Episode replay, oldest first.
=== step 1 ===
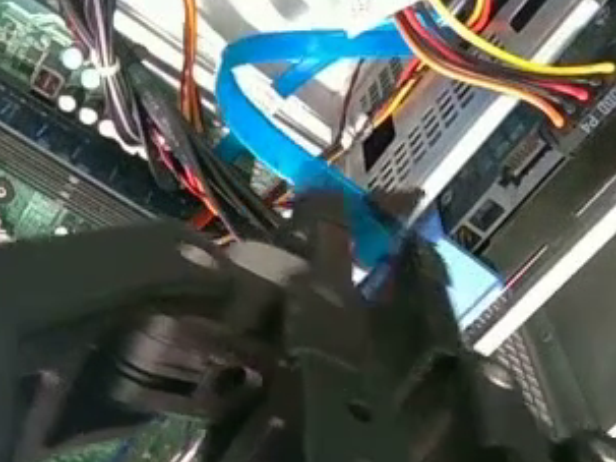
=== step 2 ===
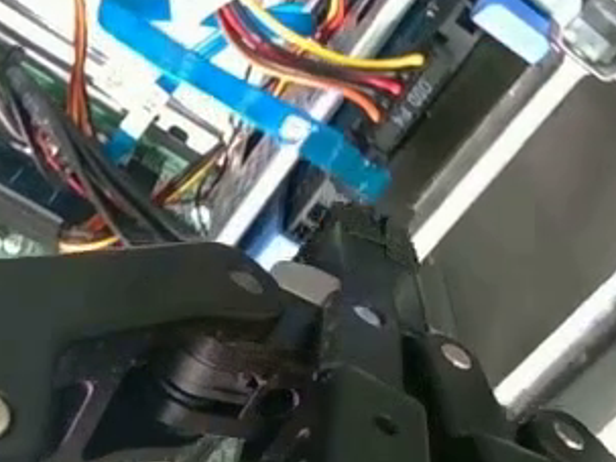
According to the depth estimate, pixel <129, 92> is 287 mm from the camera.
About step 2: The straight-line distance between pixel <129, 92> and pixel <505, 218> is 146 mm.
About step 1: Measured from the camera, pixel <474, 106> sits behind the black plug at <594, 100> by 28 mm.
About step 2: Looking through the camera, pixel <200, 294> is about 105 mm away.
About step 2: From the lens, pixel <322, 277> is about 132 mm away.
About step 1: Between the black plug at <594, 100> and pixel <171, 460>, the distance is 230 mm.
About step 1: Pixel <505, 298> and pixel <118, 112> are 140 mm apart.
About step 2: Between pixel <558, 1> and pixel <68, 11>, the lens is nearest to pixel <558, 1>.
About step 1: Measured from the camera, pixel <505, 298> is 212 mm away.
